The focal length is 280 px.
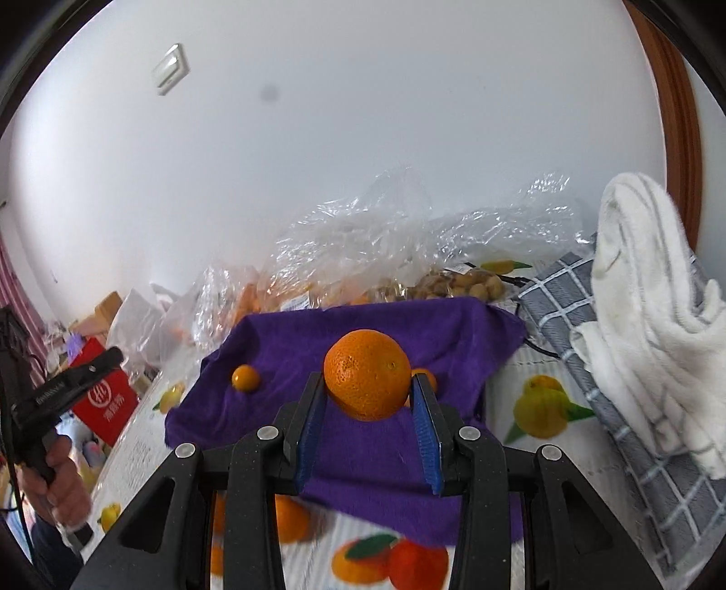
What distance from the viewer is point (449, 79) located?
0.818 feet

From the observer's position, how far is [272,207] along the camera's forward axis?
41.2cm

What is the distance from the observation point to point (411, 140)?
31.3 cm

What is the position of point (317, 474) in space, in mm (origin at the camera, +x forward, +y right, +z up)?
(204, -43, -139)

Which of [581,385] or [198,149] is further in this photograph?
[198,149]

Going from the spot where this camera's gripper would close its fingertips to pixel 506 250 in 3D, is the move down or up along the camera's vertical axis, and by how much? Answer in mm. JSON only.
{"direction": "up", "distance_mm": 97}

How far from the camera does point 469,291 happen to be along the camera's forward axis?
31.0 cm

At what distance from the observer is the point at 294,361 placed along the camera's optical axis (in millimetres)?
330

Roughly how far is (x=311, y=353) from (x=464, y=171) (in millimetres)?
307

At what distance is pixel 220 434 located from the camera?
262 mm

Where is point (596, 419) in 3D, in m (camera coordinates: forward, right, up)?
(0.158, 0.186, -0.090)

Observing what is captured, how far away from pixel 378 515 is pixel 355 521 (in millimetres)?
30

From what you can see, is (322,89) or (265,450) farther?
(322,89)

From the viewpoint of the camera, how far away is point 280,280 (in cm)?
38.6

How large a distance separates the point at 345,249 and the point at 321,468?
263mm

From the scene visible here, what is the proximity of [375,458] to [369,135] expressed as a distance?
0.369 meters

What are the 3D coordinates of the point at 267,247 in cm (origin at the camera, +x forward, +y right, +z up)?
(45.9, -17.6, 10.9)

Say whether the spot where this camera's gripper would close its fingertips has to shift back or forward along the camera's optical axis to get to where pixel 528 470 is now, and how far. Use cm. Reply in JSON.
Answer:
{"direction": "back", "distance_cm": 6.8}

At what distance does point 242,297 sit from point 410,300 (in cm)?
26.4

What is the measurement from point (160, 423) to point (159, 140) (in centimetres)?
51.4

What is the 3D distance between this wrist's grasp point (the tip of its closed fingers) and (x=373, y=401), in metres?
0.026

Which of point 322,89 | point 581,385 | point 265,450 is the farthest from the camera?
point 322,89

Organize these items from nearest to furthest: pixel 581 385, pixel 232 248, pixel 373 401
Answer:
pixel 373 401, pixel 581 385, pixel 232 248

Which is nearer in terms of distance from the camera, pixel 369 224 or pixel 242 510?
pixel 242 510

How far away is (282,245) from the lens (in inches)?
15.81

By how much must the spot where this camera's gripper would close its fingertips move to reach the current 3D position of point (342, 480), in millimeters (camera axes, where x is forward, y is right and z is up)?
(51, -20, -91)

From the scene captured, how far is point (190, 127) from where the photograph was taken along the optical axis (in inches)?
13.32
